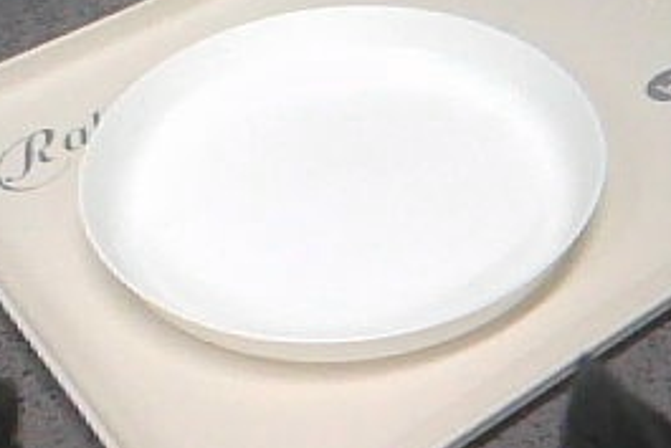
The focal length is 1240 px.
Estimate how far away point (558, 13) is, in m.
0.524
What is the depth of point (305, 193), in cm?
44.5
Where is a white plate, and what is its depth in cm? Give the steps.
Position in the image: (332, 180)
Endpoints: (82, 182), (601, 182)
Span in pixels = 601 − 82 = 519 px
Real span ≈ 18.0 cm
Depth = focal length × real span ÷ span in pixels = 1240 × 18.0 ÷ 519 = 43.0 cm
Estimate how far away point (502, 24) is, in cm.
52.1
